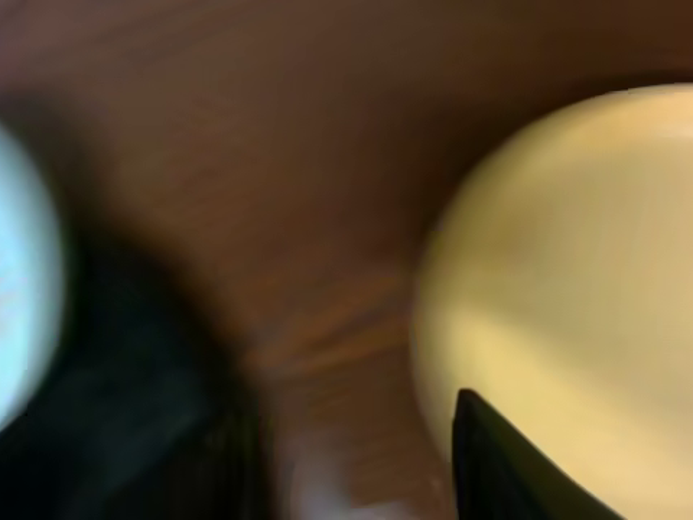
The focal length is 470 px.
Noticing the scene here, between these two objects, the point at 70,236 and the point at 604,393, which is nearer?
the point at 604,393

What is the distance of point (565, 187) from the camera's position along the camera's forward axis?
202 mm

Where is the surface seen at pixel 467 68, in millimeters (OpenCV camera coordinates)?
(59, -93, 228)

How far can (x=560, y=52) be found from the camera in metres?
0.219

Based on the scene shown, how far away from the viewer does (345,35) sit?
24.6 cm

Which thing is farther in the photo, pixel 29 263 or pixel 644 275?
pixel 29 263

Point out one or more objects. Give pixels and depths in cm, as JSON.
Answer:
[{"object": "pale yellow plate", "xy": [641, 275], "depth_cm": 19.1}]

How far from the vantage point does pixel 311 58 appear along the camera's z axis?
0.813 ft

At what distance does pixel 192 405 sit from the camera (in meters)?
0.222

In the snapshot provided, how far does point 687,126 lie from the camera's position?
19.2 centimetres

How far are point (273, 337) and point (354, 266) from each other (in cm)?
5.1

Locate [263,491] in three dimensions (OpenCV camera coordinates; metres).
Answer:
(-0.037, 0.105, 0.211)

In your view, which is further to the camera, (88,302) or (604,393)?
(88,302)

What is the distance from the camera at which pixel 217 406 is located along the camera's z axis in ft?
0.725

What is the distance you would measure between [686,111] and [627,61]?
0.038 metres

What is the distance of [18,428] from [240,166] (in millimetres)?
179

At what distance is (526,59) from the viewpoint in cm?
22.2

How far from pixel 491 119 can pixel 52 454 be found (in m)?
0.273
